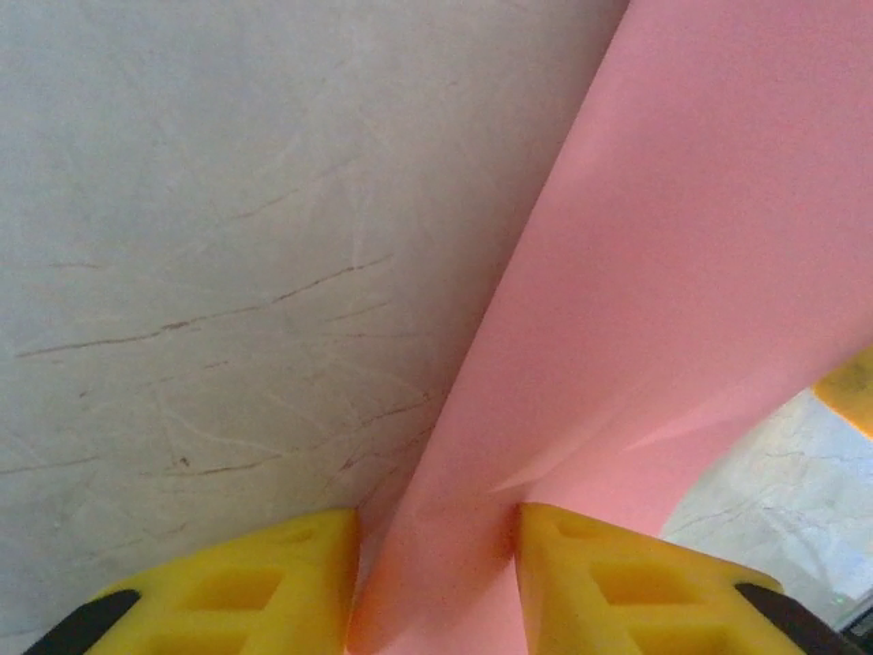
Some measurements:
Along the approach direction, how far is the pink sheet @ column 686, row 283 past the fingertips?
Looks like 3 cm.

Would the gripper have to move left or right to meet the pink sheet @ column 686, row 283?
Hmm, right.

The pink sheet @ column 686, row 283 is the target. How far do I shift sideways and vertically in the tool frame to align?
It's 5 cm to the right and 3 cm up.

